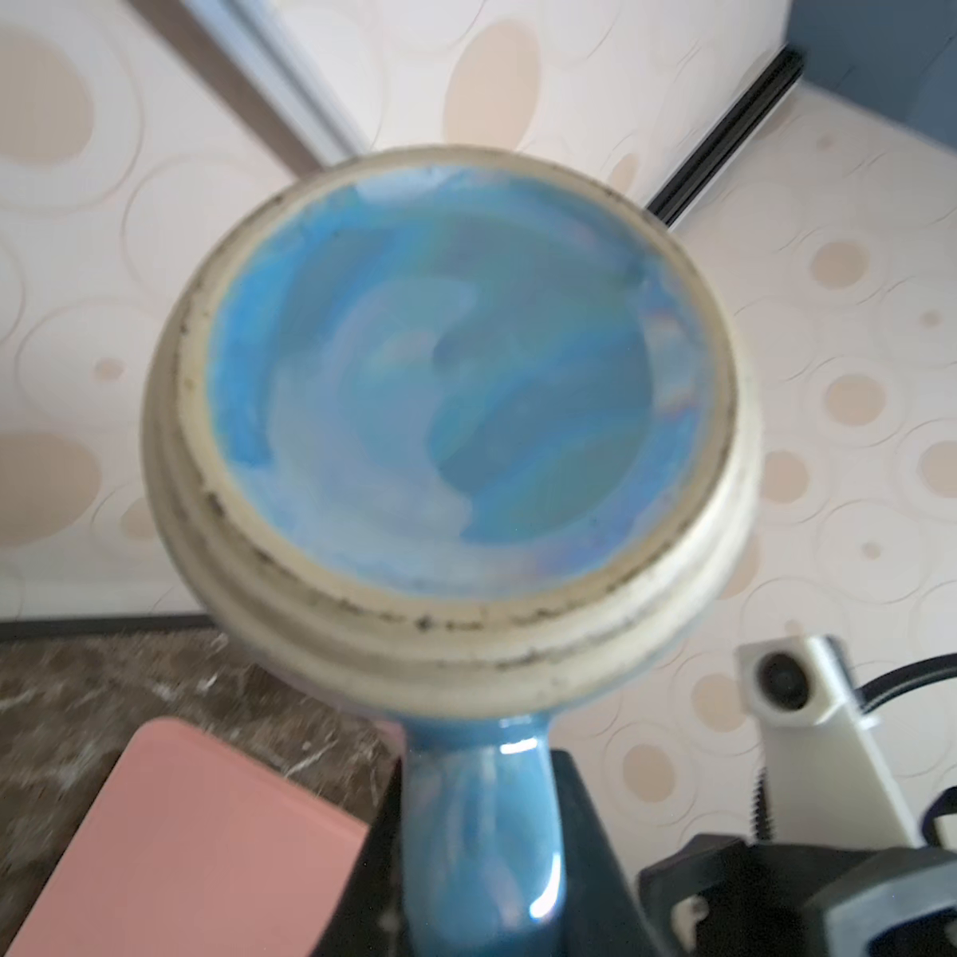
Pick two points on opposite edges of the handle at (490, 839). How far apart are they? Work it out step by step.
Actual size ≈ 1.9 cm
Endpoints: (401, 842), (561, 837)
Size in pixels = √((561 − 401)² + (842 − 837)²) = 160 px
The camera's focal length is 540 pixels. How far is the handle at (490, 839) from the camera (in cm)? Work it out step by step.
Distance = focal length × actual size / size in pixels = 540 × 1.9 / 160 = 6.4 cm
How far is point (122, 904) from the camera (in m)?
0.33
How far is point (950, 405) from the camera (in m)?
0.57
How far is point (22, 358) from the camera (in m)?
0.34
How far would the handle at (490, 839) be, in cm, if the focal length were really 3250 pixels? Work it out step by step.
Distance = focal length × actual size / size in pixels = 3250 × 1.9 / 160 = 38.6 cm
